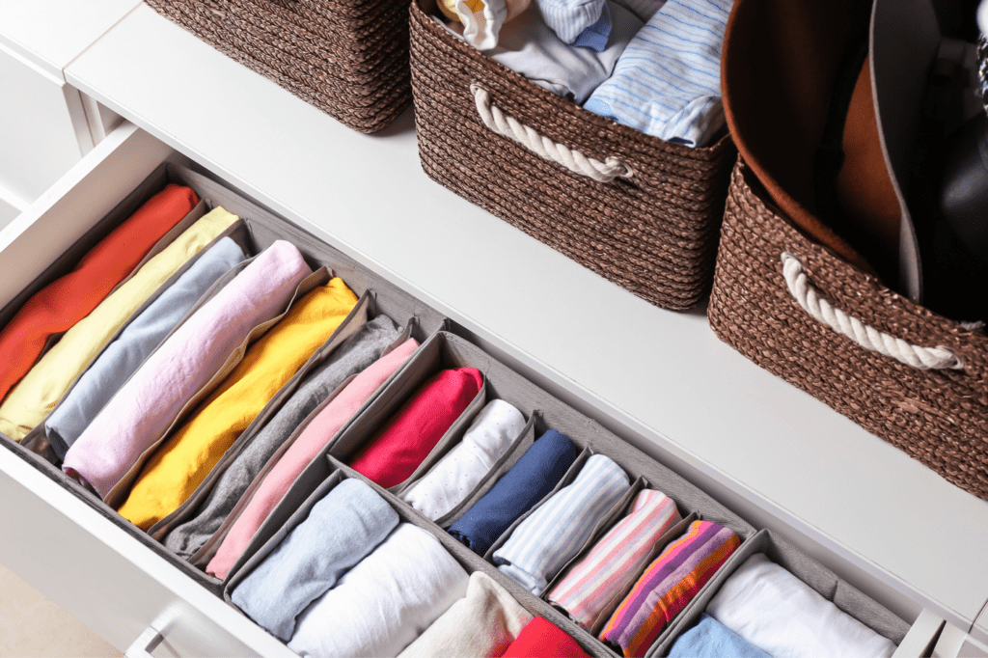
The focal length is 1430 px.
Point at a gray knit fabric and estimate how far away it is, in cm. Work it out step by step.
Location: (280, 432)
Edges: (173, 550), (386, 317)
Span in pixels = sqrt((386 - 173)**2 + (550 - 317)**2) = 316 px
Actual span ~ 24.0 cm
Distance from the camera = focal length * actual span / span in pixels = 1430 * 24.0 / 316 = 108.6 cm
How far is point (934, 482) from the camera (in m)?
0.910
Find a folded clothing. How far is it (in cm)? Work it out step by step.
Location: (182, 367)
Edges: (78, 476), (295, 250)
Span in pixels = sqrt((295 - 78)**2 + (476 - 250)**2) = 313 px
Actual span ~ 23.8 cm
Distance from the camera = focal length * actual span / span in pixels = 1430 * 23.8 / 313 = 108.7 cm
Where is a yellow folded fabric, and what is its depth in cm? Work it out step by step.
Location: (235, 403)
Edges: (130, 520), (343, 285)
Span in pixels = sqrt((343 - 130)**2 + (520 - 285)**2) = 317 px
Actual span ~ 24.3 cm
Distance from the camera = focal length * actual span / span in pixels = 1430 * 24.3 / 317 = 109.6 cm
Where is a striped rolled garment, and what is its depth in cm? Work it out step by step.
Location: (562, 525)
Edges: (511, 577), (617, 465)
Span in pixels = sqrt((617 - 511)**2 + (577 - 465)**2) = 154 px
Actual span ~ 11.3 cm
Distance from the camera = focal length * actual span / span in pixels = 1430 * 11.3 / 154 = 104.9 cm
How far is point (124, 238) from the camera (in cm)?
115.7
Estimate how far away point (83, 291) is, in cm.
113.8
